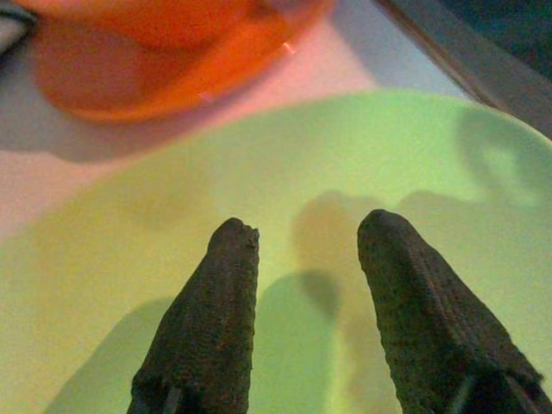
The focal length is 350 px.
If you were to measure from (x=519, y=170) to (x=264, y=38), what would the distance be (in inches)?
5.99

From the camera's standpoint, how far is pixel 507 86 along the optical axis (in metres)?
0.160

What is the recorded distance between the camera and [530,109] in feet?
0.482

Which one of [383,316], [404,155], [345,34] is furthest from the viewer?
[345,34]

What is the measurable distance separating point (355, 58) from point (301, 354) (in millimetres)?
158

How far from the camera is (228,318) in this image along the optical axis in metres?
0.065

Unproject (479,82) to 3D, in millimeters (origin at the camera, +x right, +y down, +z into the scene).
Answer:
(96, -60, 165)

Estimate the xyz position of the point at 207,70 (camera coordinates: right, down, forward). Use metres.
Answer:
(-0.041, -0.080, 0.201)

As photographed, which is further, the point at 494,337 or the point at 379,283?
the point at 379,283

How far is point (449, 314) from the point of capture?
0.061 m

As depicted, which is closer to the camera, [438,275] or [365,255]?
[438,275]

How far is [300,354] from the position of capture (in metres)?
0.109

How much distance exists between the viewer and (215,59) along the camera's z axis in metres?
0.205

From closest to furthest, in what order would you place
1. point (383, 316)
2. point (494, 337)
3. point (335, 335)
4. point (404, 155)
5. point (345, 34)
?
point (494, 337)
point (383, 316)
point (335, 335)
point (404, 155)
point (345, 34)

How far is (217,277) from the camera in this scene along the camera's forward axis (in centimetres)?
7.2

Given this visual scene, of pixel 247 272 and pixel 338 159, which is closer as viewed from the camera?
pixel 247 272

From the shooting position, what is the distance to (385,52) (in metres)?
0.192

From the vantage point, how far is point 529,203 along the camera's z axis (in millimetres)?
119

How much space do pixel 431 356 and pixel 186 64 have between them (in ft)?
0.660

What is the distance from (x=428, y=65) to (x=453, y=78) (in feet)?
0.055

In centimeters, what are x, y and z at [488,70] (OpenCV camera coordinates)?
(10.3, -6.8, 17.0)
